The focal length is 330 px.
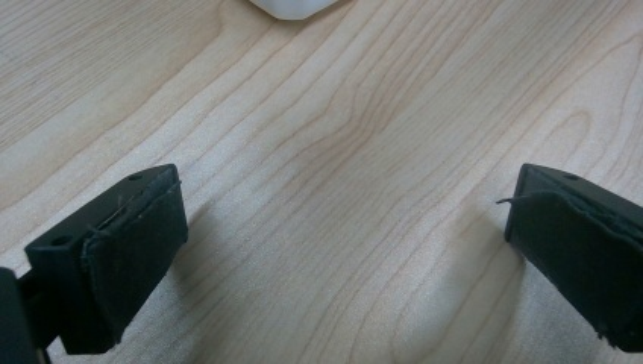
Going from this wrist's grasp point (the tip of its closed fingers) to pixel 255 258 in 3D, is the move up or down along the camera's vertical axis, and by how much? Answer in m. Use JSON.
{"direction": "down", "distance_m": 0.021}

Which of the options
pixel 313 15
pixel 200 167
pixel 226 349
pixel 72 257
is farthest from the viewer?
pixel 313 15

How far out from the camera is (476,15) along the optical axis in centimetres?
13.4

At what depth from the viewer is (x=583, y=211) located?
65mm

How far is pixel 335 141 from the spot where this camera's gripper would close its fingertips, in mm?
17

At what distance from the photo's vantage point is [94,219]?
0.197 ft

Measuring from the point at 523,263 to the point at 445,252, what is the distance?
2.3 centimetres

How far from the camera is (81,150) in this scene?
11.1 cm

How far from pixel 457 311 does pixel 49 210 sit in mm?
128

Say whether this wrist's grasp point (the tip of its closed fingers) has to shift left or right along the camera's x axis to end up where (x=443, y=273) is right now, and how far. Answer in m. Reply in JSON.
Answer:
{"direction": "right", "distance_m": 0.026}

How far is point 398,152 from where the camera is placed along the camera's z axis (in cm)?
11.1

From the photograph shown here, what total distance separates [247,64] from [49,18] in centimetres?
8.7

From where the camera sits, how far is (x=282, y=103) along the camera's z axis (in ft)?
0.387

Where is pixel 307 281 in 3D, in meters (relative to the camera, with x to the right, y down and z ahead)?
(-0.004, 0.029, 0.095)

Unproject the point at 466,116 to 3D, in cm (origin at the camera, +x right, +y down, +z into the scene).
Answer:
(5.1, -2.3, 11.6)

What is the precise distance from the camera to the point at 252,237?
100 millimetres

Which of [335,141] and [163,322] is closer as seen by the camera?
[163,322]

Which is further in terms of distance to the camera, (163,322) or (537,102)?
(537,102)

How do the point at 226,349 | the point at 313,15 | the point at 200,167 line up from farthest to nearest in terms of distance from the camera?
the point at 313,15
the point at 200,167
the point at 226,349

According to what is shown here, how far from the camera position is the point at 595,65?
12.4 centimetres

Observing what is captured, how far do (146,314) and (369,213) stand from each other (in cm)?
7.1

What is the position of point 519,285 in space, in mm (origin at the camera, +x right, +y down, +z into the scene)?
(57, 30, 94)

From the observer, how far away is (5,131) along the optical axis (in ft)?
0.374

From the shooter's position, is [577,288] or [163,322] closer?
[577,288]

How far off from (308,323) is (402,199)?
47 mm

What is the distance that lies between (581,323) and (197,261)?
0.361ft

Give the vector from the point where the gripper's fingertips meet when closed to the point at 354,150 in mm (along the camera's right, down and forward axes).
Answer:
(1, -12, -1)
